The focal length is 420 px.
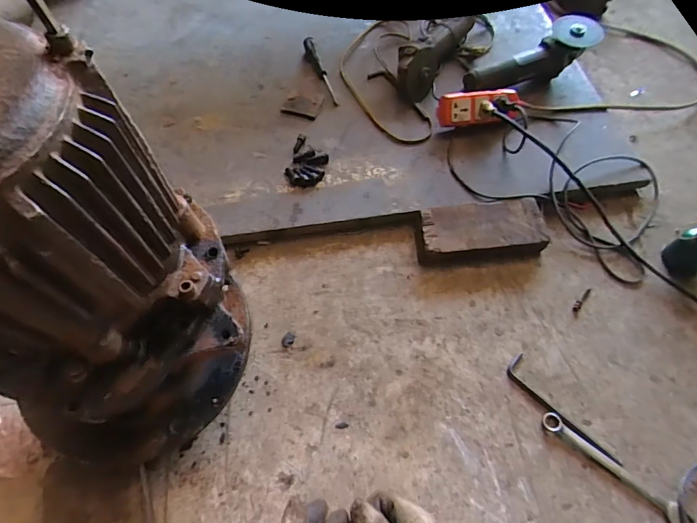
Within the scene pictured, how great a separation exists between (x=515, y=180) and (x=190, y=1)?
0.900 metres

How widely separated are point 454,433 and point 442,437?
0.019 metres

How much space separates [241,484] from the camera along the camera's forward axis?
22.96 inches

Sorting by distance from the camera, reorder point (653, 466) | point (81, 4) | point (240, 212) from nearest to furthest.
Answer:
point (653, 466) < point (240, 212) < point (81, 4)

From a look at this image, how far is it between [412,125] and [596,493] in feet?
2.279

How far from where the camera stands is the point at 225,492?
579 millimetres

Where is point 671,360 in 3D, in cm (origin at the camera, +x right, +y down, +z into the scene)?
(50.0, 15.2, 65.5)

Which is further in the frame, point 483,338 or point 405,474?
point 483,338

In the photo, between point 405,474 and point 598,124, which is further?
point 598,124

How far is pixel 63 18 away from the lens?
1074 millimetres

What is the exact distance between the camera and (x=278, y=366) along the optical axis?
66.9cm

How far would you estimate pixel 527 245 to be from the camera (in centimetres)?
77.6

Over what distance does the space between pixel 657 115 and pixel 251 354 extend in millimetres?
1034

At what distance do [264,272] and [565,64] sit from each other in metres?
0.763

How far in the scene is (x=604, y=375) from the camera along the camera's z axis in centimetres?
64.8

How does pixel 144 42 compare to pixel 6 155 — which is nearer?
pixel 6 155

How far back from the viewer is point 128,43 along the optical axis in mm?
1028

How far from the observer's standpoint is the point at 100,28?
104.8 cm

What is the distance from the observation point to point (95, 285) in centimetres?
32.8

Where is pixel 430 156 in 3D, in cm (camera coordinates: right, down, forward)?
(16.1, -20.5, 83.1)

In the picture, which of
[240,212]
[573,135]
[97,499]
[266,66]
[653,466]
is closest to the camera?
[97,499]

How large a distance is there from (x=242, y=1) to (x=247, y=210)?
2.123 feet

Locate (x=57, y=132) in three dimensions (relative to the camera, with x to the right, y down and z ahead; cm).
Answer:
(-18.7, -8.3, 27.2)
